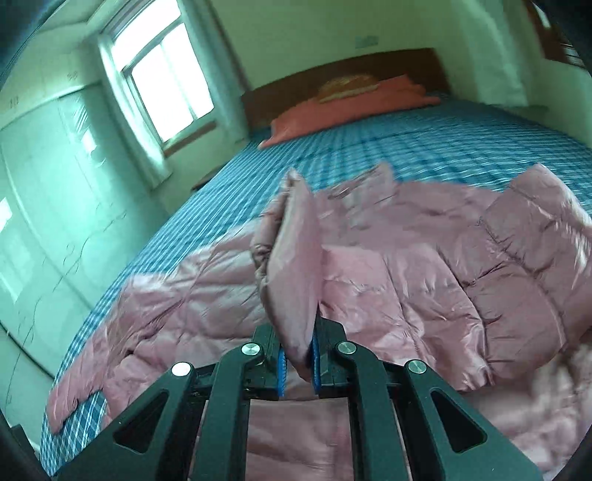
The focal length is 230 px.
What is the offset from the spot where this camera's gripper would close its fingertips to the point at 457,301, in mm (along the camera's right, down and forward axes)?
(114, 3, 4)

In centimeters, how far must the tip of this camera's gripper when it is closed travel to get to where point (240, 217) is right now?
39.0

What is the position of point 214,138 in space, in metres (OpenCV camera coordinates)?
(-0.673, -0.873, 1.580)

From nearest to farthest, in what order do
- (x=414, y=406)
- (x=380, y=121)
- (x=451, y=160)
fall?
(x=414, y=406) → (x=451, y=160) → (x=380, y=121)

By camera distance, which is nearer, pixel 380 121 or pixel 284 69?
pixel 380 121

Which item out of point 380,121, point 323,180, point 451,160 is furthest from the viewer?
point 380,121

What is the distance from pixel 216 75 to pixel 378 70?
1058 millimetres

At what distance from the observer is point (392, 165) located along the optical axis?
0.416 meters

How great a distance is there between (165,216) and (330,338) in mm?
2466

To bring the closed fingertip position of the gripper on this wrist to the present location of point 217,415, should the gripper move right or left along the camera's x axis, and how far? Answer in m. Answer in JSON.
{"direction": "left", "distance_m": 0.022}

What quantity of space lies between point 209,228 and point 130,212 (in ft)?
6.011

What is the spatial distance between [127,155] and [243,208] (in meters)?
2.119

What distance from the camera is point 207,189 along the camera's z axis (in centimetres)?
84.8

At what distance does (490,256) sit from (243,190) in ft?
2.007

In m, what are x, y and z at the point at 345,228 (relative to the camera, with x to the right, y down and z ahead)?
(0.054, -0.022, 0.263)

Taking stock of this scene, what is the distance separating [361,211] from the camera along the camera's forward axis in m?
0.276

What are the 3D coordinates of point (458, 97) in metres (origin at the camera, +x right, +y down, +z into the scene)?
(0.970, -0.912, 0.887)

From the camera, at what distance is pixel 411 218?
23.1cm

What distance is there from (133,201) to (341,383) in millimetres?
2361

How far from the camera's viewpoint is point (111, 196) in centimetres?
149.4

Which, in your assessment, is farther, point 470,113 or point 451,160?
point 470,113

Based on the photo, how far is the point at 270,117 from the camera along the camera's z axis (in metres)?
1.376

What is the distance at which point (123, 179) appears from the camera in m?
1.619

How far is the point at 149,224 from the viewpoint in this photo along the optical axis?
188.7 centimetres

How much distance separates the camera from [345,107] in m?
0.924

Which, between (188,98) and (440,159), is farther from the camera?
(188,98)

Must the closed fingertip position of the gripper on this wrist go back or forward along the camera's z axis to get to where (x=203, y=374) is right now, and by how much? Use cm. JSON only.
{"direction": "back", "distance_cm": 6.4}
